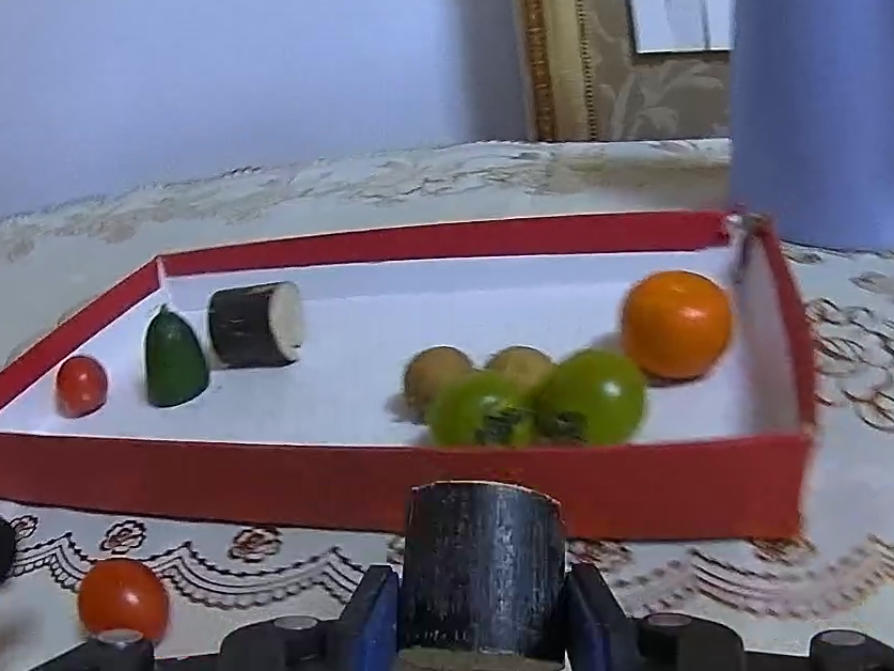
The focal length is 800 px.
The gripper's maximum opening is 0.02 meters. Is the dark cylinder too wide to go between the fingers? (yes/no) Yes
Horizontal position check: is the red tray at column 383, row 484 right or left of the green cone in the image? Right
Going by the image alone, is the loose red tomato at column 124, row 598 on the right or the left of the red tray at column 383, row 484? Left
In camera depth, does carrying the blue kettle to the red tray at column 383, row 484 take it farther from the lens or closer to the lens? Closer
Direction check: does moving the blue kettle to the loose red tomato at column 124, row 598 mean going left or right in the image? Left
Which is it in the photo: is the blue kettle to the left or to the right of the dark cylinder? Right
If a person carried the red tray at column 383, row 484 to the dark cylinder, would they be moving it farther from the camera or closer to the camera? Farther
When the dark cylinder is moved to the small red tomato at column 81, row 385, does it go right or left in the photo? Left
